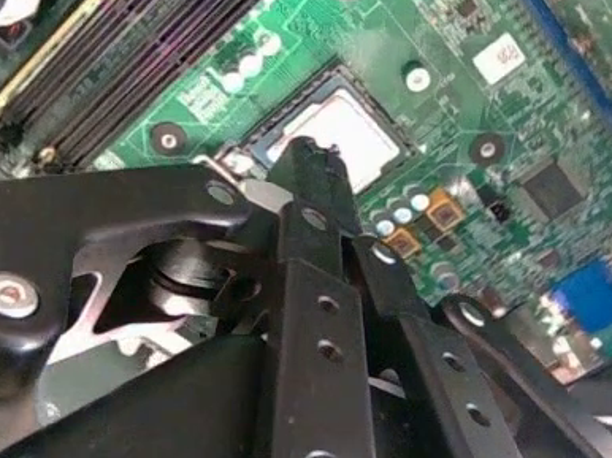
Weighing point (535, 141) against point (327, 274) for camera distance, the nearer is point (327, 274).
Taking depth into account, point (604, 11) and point (451, 400) are 0.10 m apart.
Looking through the camera, point (604, 11) is about 0.14 m away.
The distance from the camera to point (451, 400) is 0.09 m.
The distance between the lens and point (487, 287) is 0.25 m.
The distance of point (19, 130) from point (327, 274) is about 0.14 m.
